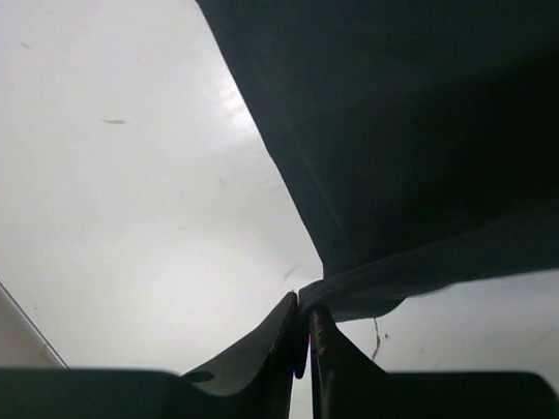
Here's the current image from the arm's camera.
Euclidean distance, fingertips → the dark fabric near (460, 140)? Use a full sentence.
The Euclidean distance from the gripper fingertips to the dark fabric is 100 mm.
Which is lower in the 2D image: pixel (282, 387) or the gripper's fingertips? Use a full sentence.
Pixel (282, 387) is lower in the 2D image.
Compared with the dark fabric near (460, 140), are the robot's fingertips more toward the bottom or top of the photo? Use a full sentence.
The robot's fingertips are nearer the bottom of the photo than the dark fabric near (460, 140).
